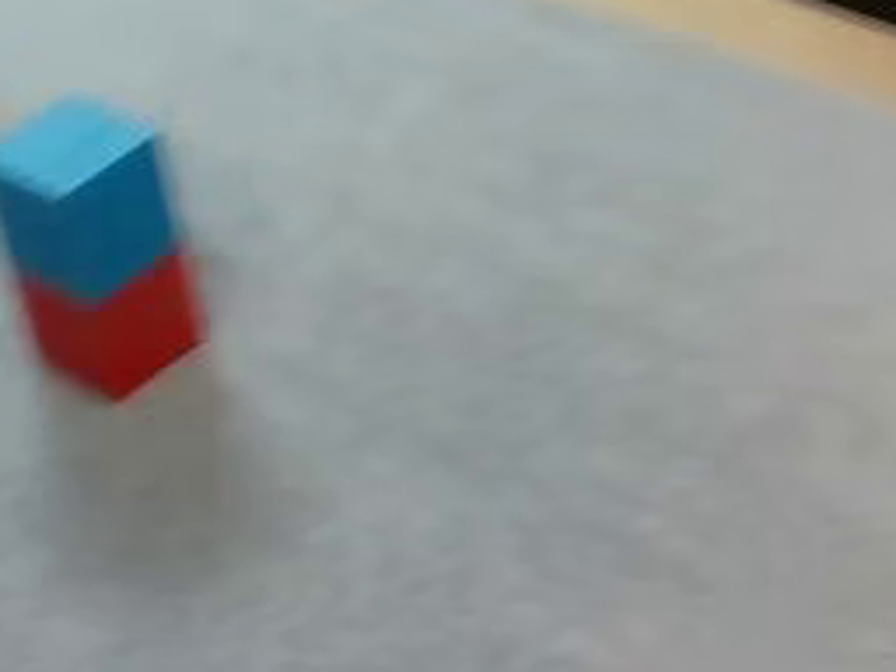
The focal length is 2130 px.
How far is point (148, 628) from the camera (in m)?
0.56
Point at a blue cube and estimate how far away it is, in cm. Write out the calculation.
Pixel: (75, 180)
Endpoints: (54, 107), (114, 287)
Apparent size = sqrt((114 - 54)^2 + (287 - 107)^2) = 190 px
Physical size: about 5.6 cm
Depth = focal length * physical size / apparent size = 2130 * 5.6 / 190 = 62.8 cm
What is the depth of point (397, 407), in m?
0.62
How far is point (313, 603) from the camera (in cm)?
56.3
